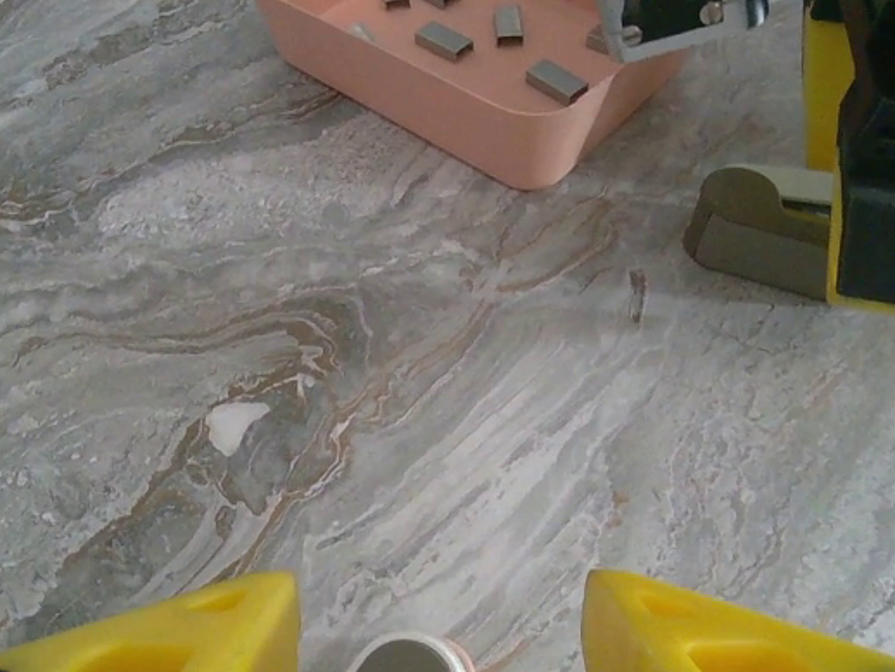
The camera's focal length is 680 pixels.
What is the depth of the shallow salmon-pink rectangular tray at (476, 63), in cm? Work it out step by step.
True span ≈ 17.9 cm
Opposite edges: (289, 63), (681, 63)
Apparent span = 681 - 289 = 392 px
Depth = focal length * true span / apparent span = 680 * 17.9 / 392 = 31.1 cm
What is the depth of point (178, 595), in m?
0.201
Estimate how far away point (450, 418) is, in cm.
22.4
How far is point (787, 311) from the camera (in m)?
0.235
